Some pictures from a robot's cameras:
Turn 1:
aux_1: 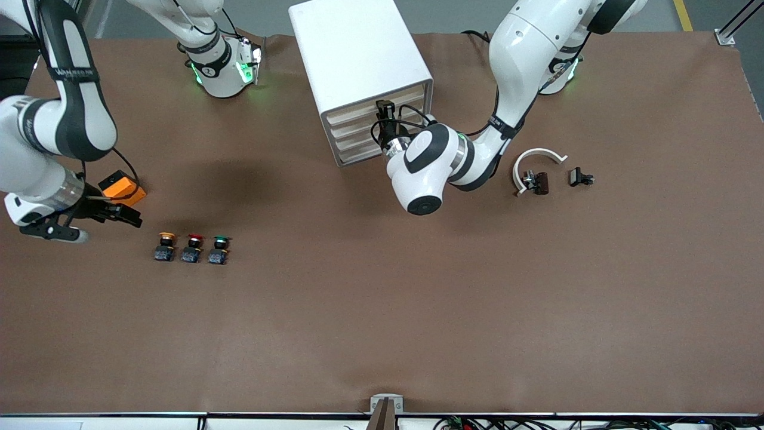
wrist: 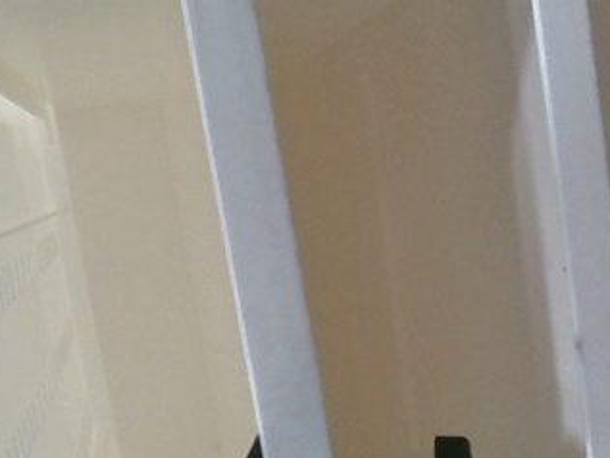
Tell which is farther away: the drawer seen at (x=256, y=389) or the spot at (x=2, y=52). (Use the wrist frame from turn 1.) the spot at (x=2, y=52)
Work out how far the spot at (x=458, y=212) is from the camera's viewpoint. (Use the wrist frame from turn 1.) ~20.1 cm
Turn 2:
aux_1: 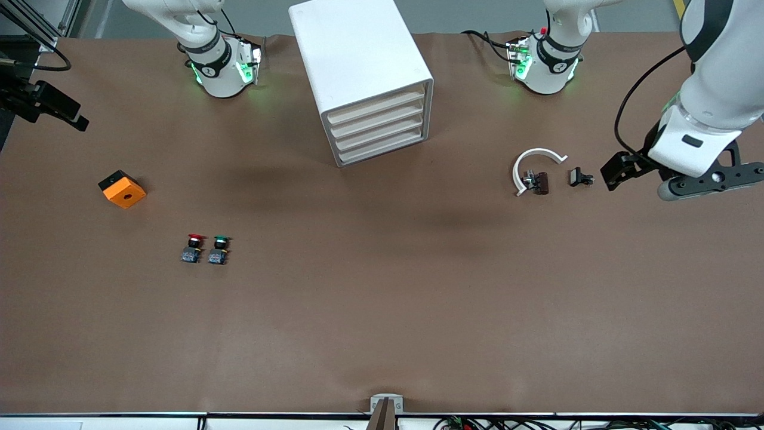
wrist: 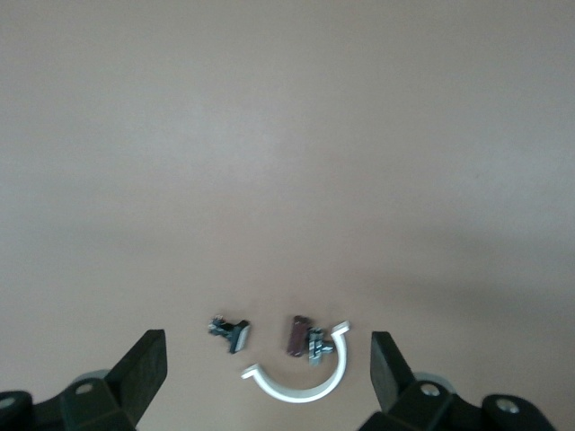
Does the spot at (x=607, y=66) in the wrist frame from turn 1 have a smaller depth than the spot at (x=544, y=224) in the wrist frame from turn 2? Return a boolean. true
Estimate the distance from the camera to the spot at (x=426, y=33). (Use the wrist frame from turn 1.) ~20.1 cm
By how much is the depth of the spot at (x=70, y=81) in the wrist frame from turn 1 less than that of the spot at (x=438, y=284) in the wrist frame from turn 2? 20.8 cm
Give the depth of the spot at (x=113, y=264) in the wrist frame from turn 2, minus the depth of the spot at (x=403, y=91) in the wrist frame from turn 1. 39.3 cm
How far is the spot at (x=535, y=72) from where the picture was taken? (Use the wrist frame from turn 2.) ~49.7 cm
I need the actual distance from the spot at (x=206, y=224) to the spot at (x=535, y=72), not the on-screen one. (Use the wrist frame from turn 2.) ~55.0 cm
